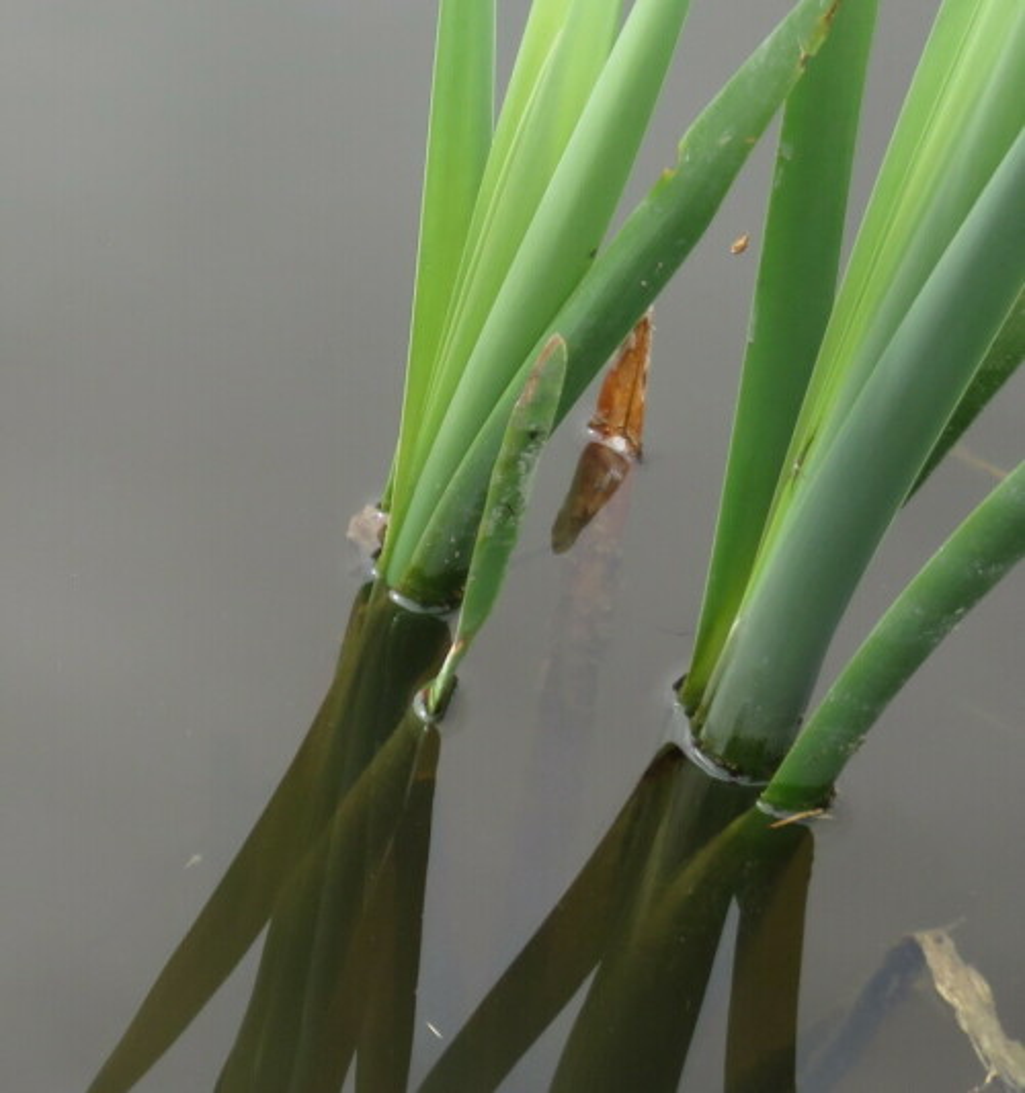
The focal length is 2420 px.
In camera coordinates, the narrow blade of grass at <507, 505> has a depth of 69.3cm.
